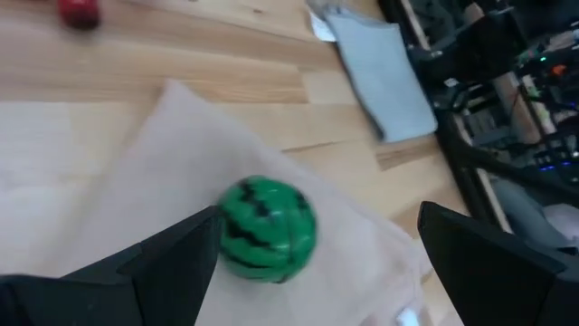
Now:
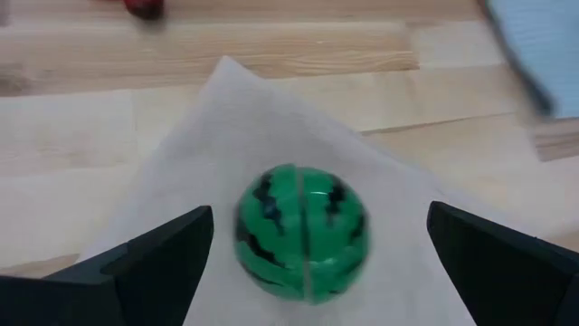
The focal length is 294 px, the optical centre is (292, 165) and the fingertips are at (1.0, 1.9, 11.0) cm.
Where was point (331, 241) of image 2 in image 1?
[305, 230]
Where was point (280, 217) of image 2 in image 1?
[270, 216]
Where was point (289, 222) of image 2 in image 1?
[278, 219]
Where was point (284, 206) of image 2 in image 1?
[273, 207]
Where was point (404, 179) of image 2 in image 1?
[314, 186]
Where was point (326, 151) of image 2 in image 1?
[260, 166]
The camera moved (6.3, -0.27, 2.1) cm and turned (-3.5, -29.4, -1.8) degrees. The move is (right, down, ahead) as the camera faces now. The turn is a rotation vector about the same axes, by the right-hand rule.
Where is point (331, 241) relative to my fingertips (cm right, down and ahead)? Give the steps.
In image 1: (305, 230)
Lens distortion: small
Without the rotation = (305, 230) rotated by (3.5, 29.4, 1.8) degrees = (472, 224)
Disparity in x = 472 - 331 = 141 px
Pixels from centre = 472 - 292 = 180 px
Depth = (focal length × move right - pixels from centre × move ahead) / disparity = (294 × 6.3 - 180 × 2.1) / 141 = (1852.2 - 378) / 141 = 1474.2 / 141 = 10.5 cm
Right of the camera = (x - centre x) × depth / focal length = (331 - 292) × 10.5 / 294 = 1.4 cm
Down from the camera = (y - centre y) × depth / focal length = (241 - 165) × 10.5 / 294 = 2.7 cm
Offset = (right, down, depth) - fingertips = (1.4, 2.7, 10.5) - (1.0, 1.9, 11.0) = (0.4, 0.8, -0.5) cm
Between the fingers? yes
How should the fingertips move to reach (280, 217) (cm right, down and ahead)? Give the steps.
In image 1: (270, 216)
Lens distortion: small
Without the rotation = (270, 216) rotated by (3.5, 29.4, 1.8) degrees = (428, 203)
Disparity in x = 428 - 280 = 148 px
Pixels from centre = 428 - 292 = 136 px
Depth = (focal length × move right - pixels from centre × move ahead) / disparity = (294 × 6.3 - 136 × 2.1) / 148 = (1852.2 - 285.6) / 148 = 1566.6 / 148 = 10.6 cm
Right of the camera = (x - centre x) × depth / focal length = (280 - 292) × 10.6 / 294 = -0.4 cm
Down from the camera = (y - centre y) × depth / focal length = (217 - 165) × 10.6 / 294 = 1.9 cm
Offset = (right, down, depth) - fingertips = (-0.4, 1.9, 10.6) - (1.0, 1.9, 11.0) = (-1.4, 0.0, -0.4) cm
Between the fingers? yes
